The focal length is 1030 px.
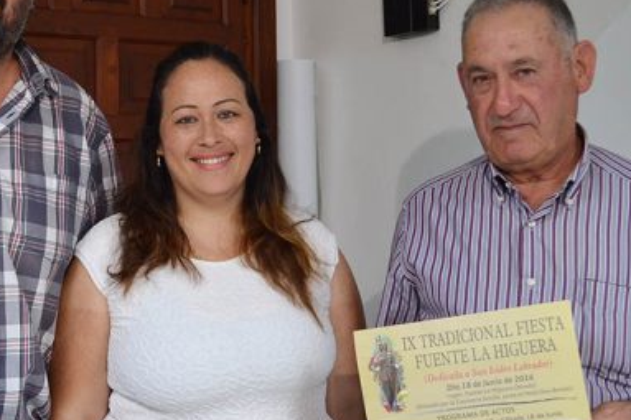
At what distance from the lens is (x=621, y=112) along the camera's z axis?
8.46ft

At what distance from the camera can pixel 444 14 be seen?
2.99 metres

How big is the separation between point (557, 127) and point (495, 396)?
447mm

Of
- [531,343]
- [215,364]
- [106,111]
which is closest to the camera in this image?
[531,343]

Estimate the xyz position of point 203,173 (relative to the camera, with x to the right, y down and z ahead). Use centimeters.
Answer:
(-18, -6, 169)

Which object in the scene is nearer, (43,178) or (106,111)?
(43,178)

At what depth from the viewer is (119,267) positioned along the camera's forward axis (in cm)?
164

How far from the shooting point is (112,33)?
123 inches

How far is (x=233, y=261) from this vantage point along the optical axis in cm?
170

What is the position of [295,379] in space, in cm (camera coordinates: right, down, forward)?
(-3, 27, 162)

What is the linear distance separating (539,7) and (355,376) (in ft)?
2.22

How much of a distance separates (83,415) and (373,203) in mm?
1713

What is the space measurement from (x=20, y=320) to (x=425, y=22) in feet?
5.61

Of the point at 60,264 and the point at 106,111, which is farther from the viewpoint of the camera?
the point at 106,111

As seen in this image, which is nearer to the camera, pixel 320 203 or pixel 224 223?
pixel 224 223

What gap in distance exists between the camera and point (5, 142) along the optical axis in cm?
173

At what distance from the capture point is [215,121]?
5.65ft

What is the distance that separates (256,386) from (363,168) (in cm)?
174

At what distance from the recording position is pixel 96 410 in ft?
5.46

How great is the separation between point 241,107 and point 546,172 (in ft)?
1.68

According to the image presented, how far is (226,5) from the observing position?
3402 millimetres

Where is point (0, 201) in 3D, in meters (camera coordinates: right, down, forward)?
(-0.52, -0.01, 1.69)

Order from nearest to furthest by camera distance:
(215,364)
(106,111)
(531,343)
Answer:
(531,343) < (215,364) < (106,111)
